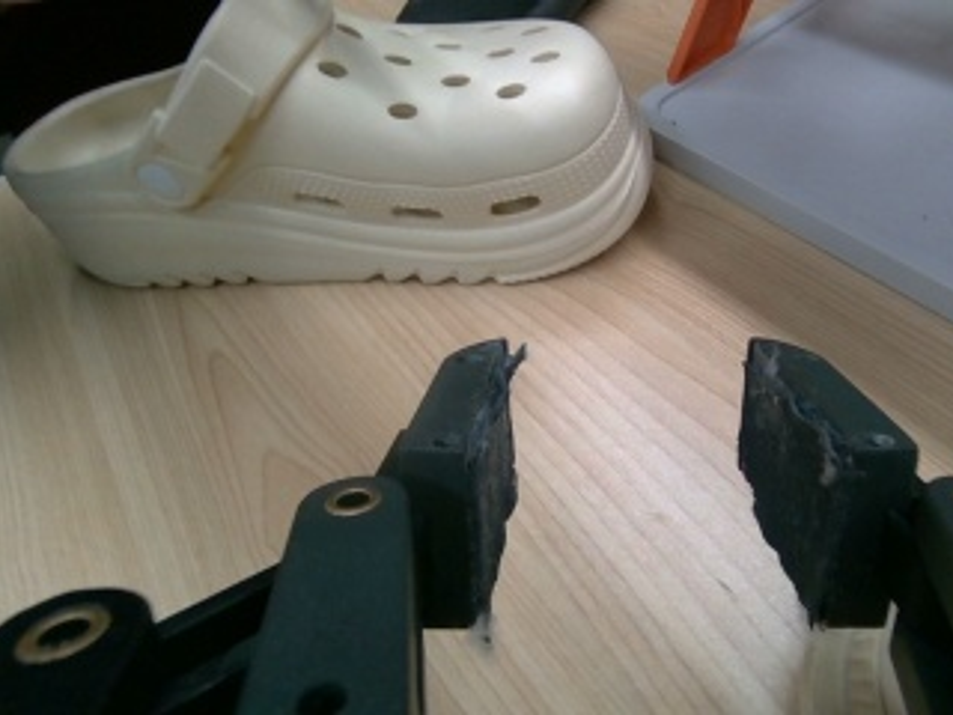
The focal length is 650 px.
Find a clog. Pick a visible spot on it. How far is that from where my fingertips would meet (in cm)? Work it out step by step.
Where the fingertips would meet: at (627, 394), depth ≈ 11.2 cm
Clog: at (352, 150), depth ≈ 21.6 cm
Ahead = object depth - fingertip depth = 21.6 - 11.2 = 10.4 cm
Right of the fingertips ≈ -8.3 cm
Down from the fingertips ≈ -7.5 cm
Straight-line distance = sqrt(ahead^2 + right^2 + down^2) = sqrt(10.4^2 + (-8.3)^2 + (-7.5)^2) = 15.3 cm
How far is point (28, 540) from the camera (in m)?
0.21
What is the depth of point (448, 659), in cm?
16.7
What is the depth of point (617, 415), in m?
0.20
